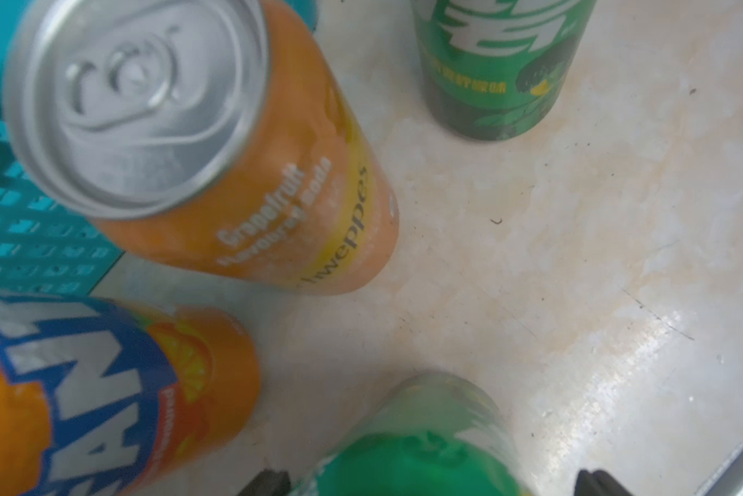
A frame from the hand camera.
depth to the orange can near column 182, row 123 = 6.3 centimetres
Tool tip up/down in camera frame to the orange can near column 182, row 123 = up
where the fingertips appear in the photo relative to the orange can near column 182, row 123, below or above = below
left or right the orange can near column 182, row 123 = left
